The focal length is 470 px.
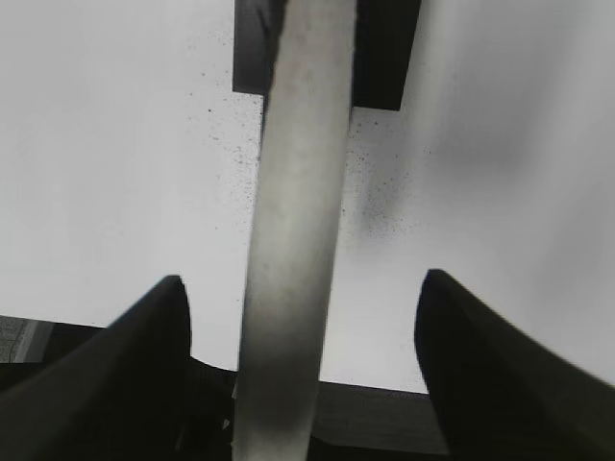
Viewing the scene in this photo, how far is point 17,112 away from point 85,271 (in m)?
0.094

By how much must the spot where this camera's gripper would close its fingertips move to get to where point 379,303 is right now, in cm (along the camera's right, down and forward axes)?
(4.2, 2.7, 15.4)

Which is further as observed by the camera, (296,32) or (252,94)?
(252,94)

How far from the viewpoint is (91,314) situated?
29.1cm

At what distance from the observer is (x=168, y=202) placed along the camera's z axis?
0.250 metres

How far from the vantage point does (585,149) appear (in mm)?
225

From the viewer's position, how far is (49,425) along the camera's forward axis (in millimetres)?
62

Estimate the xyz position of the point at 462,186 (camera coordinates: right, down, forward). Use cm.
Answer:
(7.7, -1.3, 23.7)

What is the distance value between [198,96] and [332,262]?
151 millimetres

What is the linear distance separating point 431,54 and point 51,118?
182 millimetres

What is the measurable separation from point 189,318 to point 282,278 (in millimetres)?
39

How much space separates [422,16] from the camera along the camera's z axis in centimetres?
20.1

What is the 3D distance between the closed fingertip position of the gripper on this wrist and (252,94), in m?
0.128

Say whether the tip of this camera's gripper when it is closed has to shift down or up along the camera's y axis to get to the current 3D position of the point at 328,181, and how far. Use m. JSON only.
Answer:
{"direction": "up", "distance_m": 0.031}

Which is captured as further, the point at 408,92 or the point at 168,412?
the point at 408,92

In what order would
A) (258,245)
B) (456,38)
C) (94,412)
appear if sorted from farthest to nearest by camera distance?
(456,38), (258,245), (94,412)

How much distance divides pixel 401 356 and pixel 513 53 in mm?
185

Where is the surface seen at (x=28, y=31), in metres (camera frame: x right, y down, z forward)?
(-0.126, -0.081, 0.213)

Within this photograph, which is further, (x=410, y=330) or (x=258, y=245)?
(x=410, y=330)

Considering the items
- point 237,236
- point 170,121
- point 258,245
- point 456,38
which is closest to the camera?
point 258,245

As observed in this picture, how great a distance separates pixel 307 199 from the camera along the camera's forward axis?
3.44 inches

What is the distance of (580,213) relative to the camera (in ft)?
0.791

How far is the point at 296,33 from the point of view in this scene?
0.080 meters

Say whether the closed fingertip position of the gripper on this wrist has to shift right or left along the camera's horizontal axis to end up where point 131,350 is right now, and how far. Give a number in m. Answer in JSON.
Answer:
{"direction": "left", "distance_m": 0.030}

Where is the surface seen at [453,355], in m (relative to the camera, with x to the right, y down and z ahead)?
(0.029, 0.029, 0.096)

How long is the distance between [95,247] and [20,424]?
221 mm

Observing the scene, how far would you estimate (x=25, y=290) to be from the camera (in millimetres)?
285
